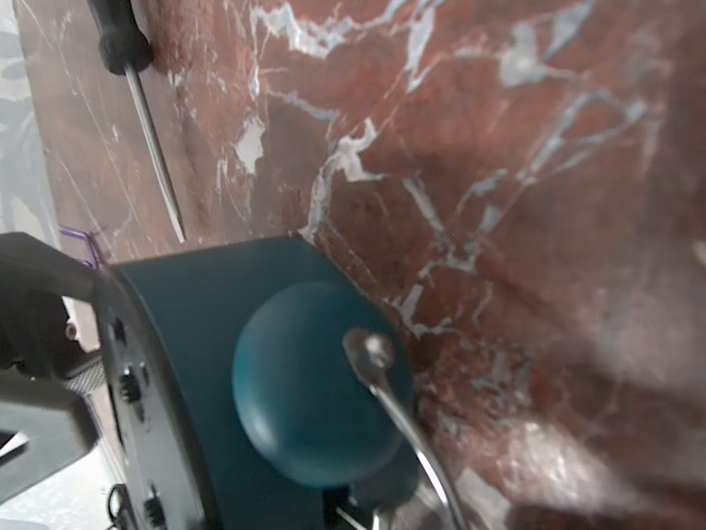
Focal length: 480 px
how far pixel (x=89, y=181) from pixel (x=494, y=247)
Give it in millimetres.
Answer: 373 mm.
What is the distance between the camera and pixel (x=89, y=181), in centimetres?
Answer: 37.3 cm.
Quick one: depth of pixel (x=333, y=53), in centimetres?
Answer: 11.5 cm.
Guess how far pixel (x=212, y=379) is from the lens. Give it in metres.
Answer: 0.087 m.
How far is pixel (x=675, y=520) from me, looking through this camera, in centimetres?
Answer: 7.3 cm.
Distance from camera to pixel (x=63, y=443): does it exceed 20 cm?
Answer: No.
